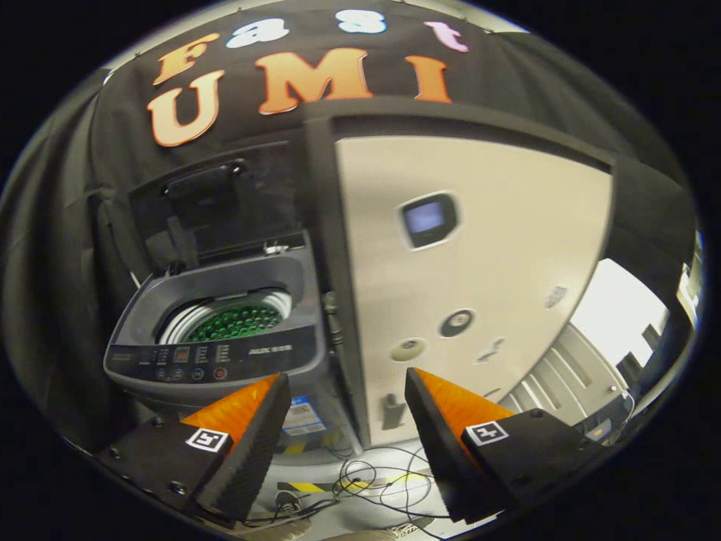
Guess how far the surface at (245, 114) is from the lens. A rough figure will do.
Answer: around 22 in
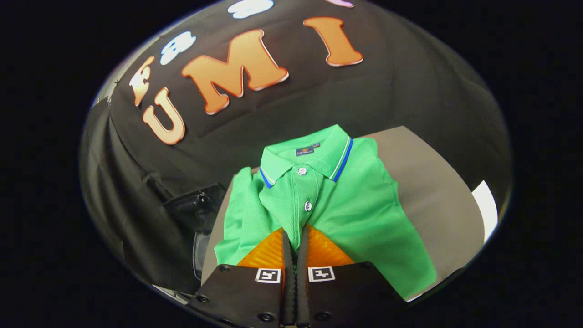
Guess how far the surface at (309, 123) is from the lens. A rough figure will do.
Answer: around 24 in
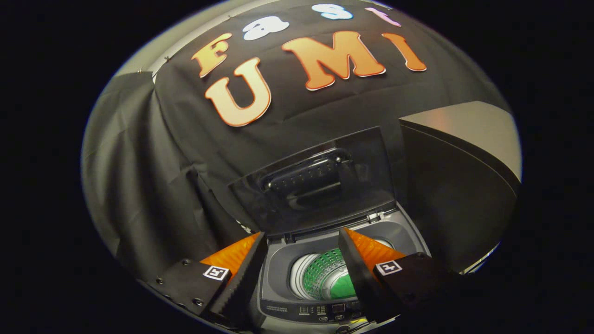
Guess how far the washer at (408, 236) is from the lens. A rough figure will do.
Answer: around 10 in
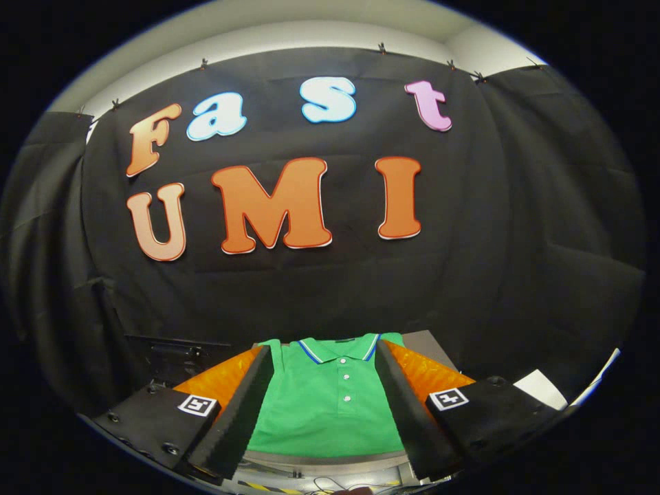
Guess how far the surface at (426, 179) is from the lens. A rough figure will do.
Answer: around 33 in
